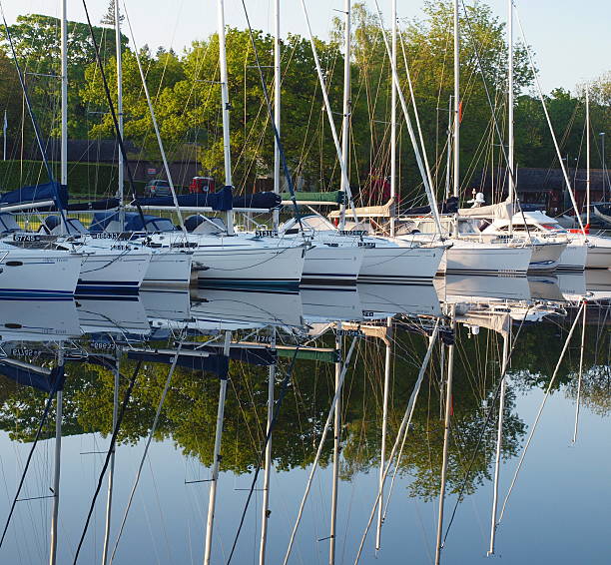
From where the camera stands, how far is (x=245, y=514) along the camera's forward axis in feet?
28.4

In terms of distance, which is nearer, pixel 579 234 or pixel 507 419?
pixel 507 419

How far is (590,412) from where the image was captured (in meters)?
13.4

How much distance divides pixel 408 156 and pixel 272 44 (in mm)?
13043

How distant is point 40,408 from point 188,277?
56.4 feet

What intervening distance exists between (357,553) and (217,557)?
3.56ft

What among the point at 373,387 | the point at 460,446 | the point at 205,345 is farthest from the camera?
the point at 205,345

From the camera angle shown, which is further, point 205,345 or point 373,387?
point 205,345

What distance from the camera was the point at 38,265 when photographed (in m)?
25.6

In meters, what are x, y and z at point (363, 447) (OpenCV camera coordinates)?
(0.63, 1.77, 10.88)

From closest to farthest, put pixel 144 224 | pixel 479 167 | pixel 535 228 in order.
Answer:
pixel 144 224 → pixel 535 228 → pixel 479 167

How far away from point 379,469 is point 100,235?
2074cm

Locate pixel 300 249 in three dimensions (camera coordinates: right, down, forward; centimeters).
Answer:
(-16, -98, 2972)

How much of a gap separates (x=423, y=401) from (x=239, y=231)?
21303 millimetres

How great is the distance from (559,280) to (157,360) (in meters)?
26.9

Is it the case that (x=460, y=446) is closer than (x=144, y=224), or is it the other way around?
(x=460, y=446)

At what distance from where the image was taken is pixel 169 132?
52.7 meters

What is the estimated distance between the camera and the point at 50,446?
424 inches

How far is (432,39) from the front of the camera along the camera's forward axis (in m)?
67.0

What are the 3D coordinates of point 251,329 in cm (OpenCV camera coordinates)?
(-107, 94, 2002)

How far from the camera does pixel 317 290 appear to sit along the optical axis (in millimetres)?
31094

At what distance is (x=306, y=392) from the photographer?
544 inches

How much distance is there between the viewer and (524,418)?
42.0 feet
